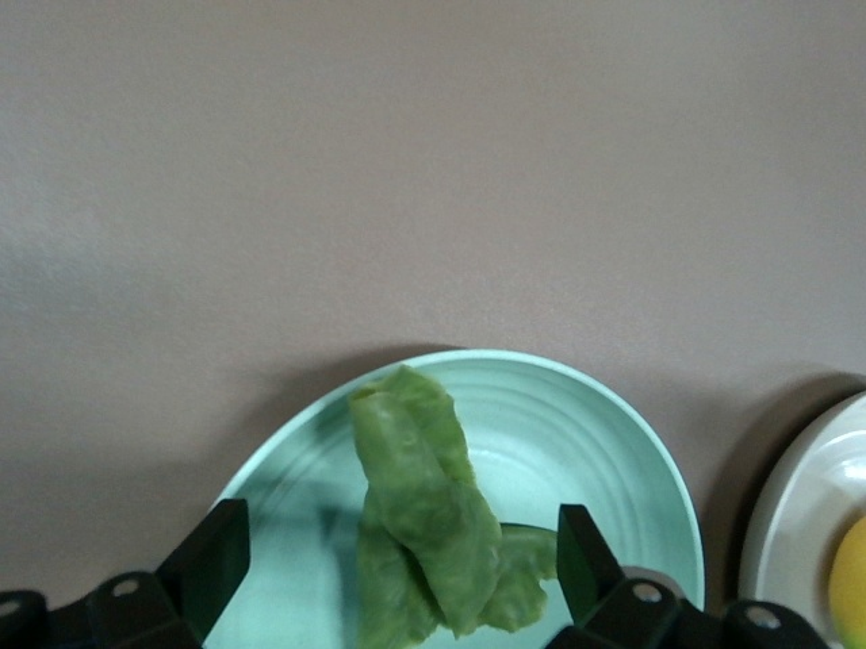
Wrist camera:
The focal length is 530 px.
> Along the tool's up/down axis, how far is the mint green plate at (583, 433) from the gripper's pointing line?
2 cm up
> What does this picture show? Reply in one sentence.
Two black gripper fingers reach over a mint green plate with a lettuce leaf on it, beside a white dish with a yellow object, on a plain greyish surface.
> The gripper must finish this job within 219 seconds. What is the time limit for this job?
219 seconds
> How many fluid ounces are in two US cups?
16 fluid ounces
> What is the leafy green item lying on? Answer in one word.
Plate
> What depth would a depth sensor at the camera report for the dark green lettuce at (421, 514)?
16 cm
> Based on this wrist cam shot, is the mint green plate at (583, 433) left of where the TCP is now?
nope
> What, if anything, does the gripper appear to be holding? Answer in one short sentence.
Its jaws are open and it does not appear to be holding anything.
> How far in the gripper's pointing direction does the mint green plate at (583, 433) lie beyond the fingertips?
4 cm
